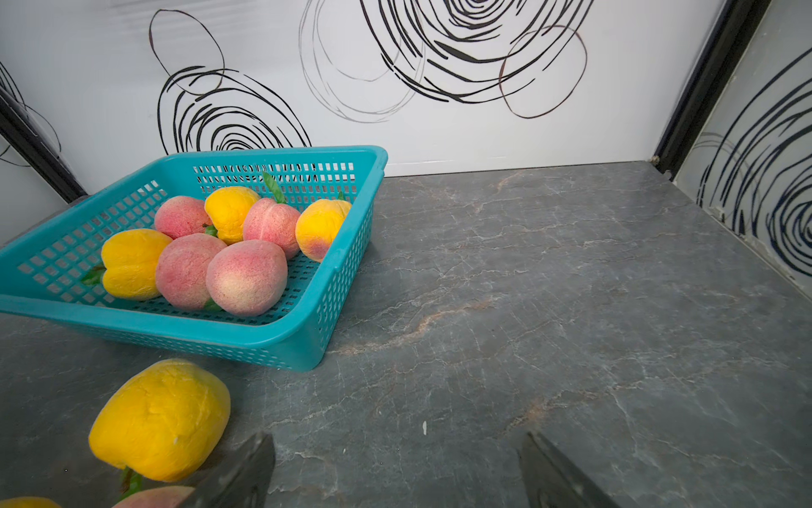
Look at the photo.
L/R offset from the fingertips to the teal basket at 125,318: left by 18.9cm
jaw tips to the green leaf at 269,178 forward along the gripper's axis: 28.7cm
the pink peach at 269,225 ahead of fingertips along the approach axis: 24.8cm
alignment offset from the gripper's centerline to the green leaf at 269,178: left by 16.5cm; up by 0.8cm
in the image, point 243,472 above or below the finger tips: below
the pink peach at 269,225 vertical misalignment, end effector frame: down by 3.3cm
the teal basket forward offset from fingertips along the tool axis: 8.9cm
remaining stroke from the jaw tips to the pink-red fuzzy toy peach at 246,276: 17.1cm
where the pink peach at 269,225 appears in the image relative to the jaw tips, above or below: above
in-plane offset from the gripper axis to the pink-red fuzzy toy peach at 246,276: left by 15.1cm; down by 5.2cm
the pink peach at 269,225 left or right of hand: left
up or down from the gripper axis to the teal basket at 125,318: down
